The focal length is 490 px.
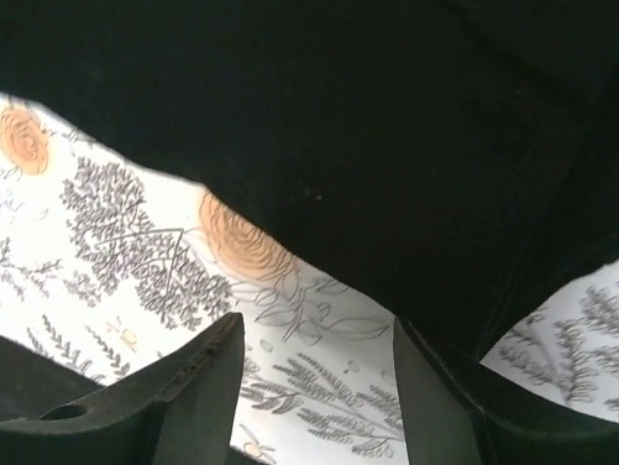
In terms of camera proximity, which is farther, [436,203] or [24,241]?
[24,241]

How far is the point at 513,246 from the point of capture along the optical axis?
0.12 metres

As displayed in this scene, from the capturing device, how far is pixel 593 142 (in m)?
0.11

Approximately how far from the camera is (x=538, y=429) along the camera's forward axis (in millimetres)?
62

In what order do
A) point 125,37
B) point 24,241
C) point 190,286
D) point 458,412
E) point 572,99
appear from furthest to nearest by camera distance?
1. point 24,241
2. point 190,286
3. point 125,37
4. point 572,99
5. point 458,412

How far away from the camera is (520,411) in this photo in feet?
0.24

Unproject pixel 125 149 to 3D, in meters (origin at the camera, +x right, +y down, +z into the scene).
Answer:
(-0.065, -0.029, 0.175)

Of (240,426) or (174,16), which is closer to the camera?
(174,16)

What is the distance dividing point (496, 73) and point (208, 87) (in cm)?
8.2

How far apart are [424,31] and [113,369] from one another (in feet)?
0.65

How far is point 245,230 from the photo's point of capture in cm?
16.5

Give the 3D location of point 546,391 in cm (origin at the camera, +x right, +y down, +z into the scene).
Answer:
(6.9, 4.6, 13.7)

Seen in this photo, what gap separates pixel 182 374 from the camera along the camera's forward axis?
0.306 ft

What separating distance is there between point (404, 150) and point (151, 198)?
9.8 cm

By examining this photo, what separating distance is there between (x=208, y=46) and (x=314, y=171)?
0.05m

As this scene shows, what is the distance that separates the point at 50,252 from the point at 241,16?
14.4 centimetres

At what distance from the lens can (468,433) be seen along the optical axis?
0.07 meters

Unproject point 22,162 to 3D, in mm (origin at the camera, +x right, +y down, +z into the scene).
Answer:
(-118, -29, 203)

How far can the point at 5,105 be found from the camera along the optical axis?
19.5 cm

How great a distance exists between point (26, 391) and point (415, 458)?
0.25 meters

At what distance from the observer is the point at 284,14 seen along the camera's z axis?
0.13 metres

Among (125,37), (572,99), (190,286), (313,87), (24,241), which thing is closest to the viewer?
(572,99)

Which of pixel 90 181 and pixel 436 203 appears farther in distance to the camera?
pixel 90 181
